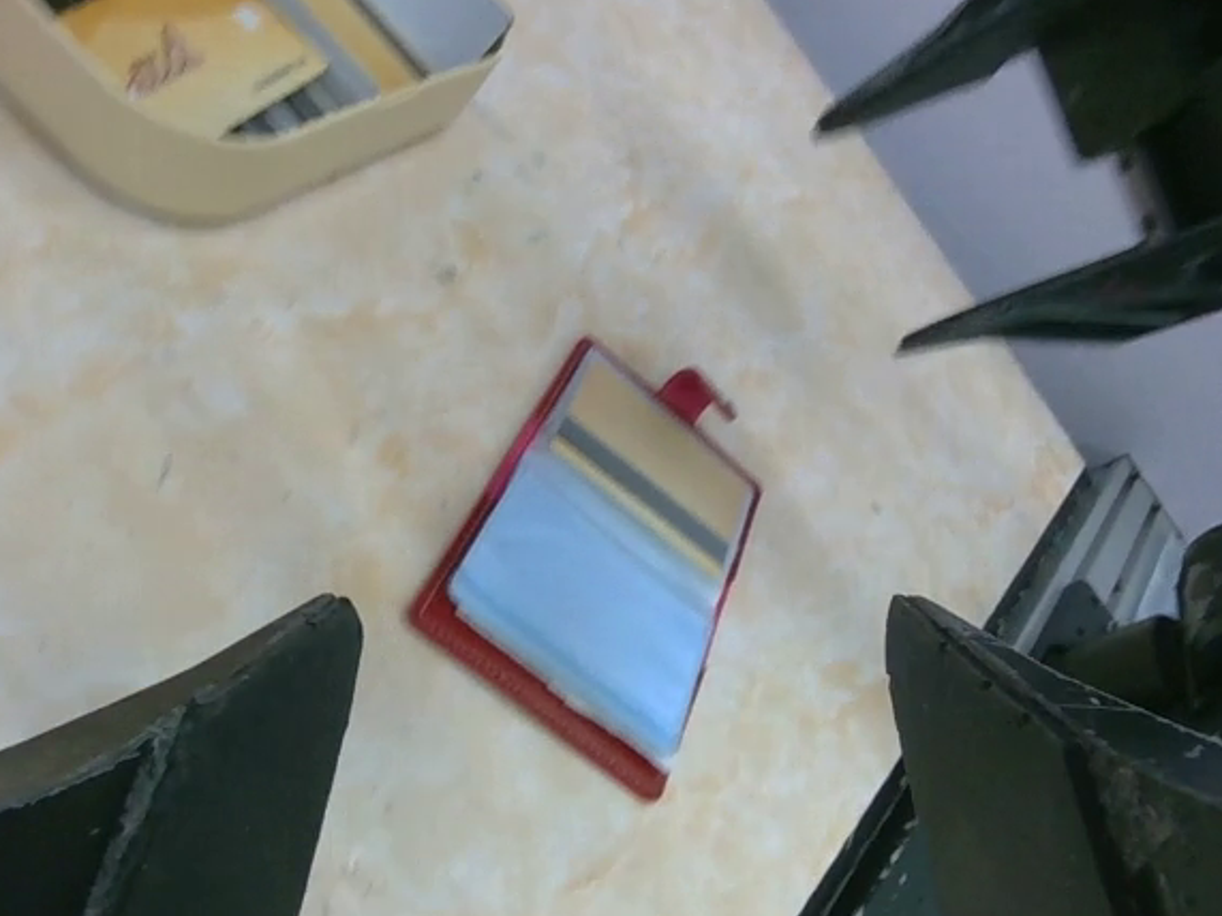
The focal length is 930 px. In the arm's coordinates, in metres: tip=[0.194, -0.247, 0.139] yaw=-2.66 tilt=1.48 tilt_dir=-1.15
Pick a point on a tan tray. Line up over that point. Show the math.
Tan tray: pixel (191, 178)
Spot straight below the gripper: (323, 809)
Gap right in the image ≈ -0.083 m
Gap up in the image ≈ 0.160 m
Image right, in the arm's axes = (cos(yaw), sin(yaw)) = (cos(-2.66), sin(-2.66)) = (-0.886, -0.463)
Image up, in the arm's axes = (-sin(yaw), cos(yaw)) = (0.463, -0.886)
Move = gap right × image right + gap up × image up = -0.083 × (-0.886, -0.463) + 0.160 × (0.463, -0.886) = (0.148, -0.103) m
Goal = tip + move = (0.194, -0.247) + (0.148, -0.103) = (0.342, -0.350) m
Distance to move = √(0.148² + (-0.103)²) = 0.180 m
Lined up to begin with (within 0.02 m)? 0.180 ≥ 0.02, so no
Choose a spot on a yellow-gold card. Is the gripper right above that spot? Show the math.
Yellow-gold card: pixel (208, 58)
Spot straight below the gripper: (323, 809)
Gap right in the image ≈ -0.093 m
Gap up in the image ≈ 0.213 m
Image right, in the arm's axes = (cos(yaw), sin(yaw)) = (cos(-2.66), sin(-2.66)) = (-0.886, -0.463)
Image up, in the arm's axes = (-sin(yaw), cos(yaw)) = (0.463, -0.886)
Move = gap right × image right + gap up × image up = -0.093 × (-0.886, -0.463) + 0.213 × (0.463, -0.886) = (0.181, -0.146) m
Goal = tip + move = (0.194, -0.247) + (0.181, -0.146) = (0.375, -0.393) m
Distance to move = √(0.181² + (-0.146)²) = 0.233 m
Lined up (within 0.02 m)? 0.233 ≥ 0.02, so no
